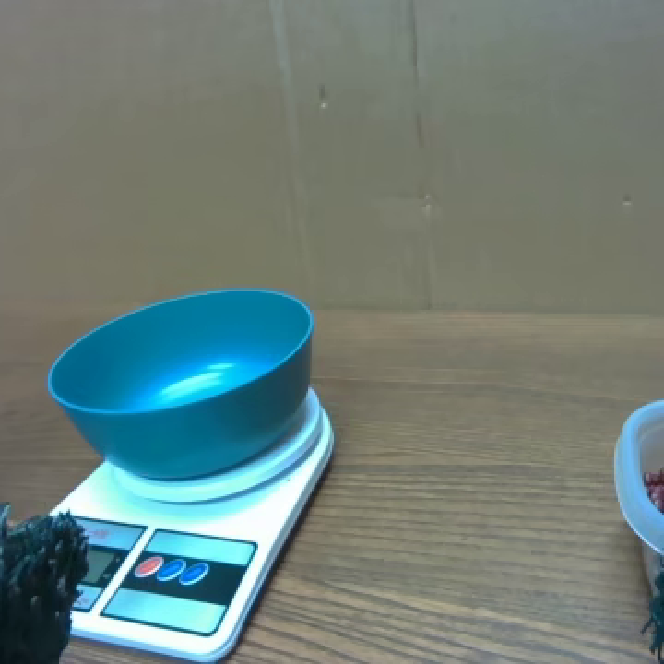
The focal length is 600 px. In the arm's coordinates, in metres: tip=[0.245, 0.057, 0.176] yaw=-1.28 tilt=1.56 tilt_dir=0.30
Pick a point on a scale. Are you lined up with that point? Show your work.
Scale: pixel (189, 537)
Spot straight below the gripper: below the picture
Offset right in the picture ≈ -0.128 m
Offset up in the picture ≈ 0.184 m
Picture right, in the arm's axes = (cos(yaw), sin(yaw)) = (cos(-1.28), sin(-1.28)) = (0.287, -0.958)
Picture up, in the arm's axes = (-sin(yaw), cos(yaw)) = (0.958, 0.287)
Move = offset right * picture right + offset up * picture up = -0.128 * (0.287, -0.958) + 0.184 * (0.958, 0.287) = (0.140, 0.175) m
Goal = tip + move = (0.245, 0.057) + (0.140, 0.175) = (0.385, 0.232) m
Distance to move = sqrt(0.140^2 + 0.175^2) = 0.224 m
Lined up (within 0.02 m)? 0.224 >= 0.02, so no
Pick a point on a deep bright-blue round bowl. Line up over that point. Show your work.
Deep bright-blue round bowl: pixel (181, 384)
Spot straight below the gripper: below the picture
Offset right in the picture ≈ -0.170 m
Offset up in the picture ≈ 0.322 m
Picture right, in the arm's axes = (cos(yaw), sin(yaw)) = (cos(-1.28), sin(-1.28)) = (0.287, -0.958)
Picture up, in the arm's axes = (-sin(yaw), cos(yaw)) = (0.958, 0.287)
Move = offset right * picture right + offset up * picture up = -0.170 * (0.287, -0.958) + 0.322 * (0.958, 0.287) = (0.260, 0.255) m
Goal = tip + move = (0.245, 0.057) + (0.260, 0.255) = (0.505, 0.312) m
Distance to move = sqrt(0.260^2 + 0.255^2) = 0.364 m
Already lined up (within 0.02 m)? 0.364 >= 0.02, so no
